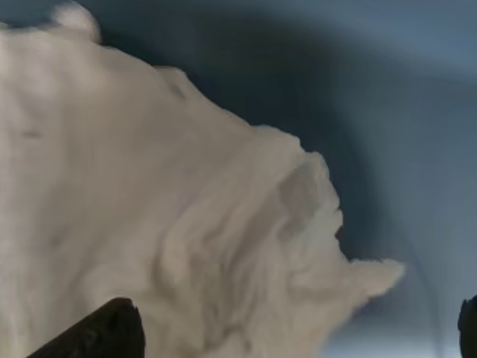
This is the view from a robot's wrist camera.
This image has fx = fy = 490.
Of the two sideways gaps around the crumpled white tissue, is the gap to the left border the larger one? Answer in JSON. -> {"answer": "no"}
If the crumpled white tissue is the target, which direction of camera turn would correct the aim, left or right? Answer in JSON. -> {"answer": "left"}
